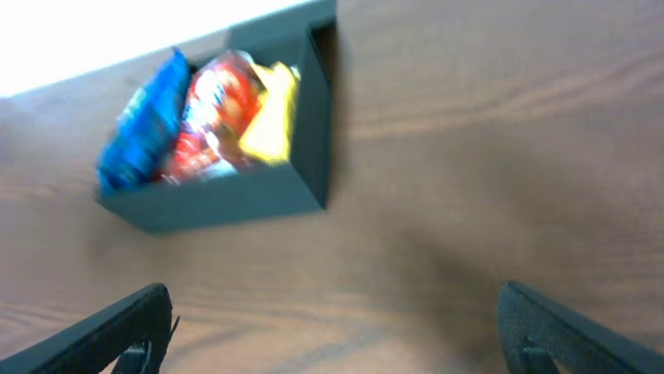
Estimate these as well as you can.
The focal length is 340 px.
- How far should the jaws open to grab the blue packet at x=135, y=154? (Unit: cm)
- Roughly 5.6 cm.
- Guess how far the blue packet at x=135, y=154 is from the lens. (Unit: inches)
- Estimated at 11.8 in.
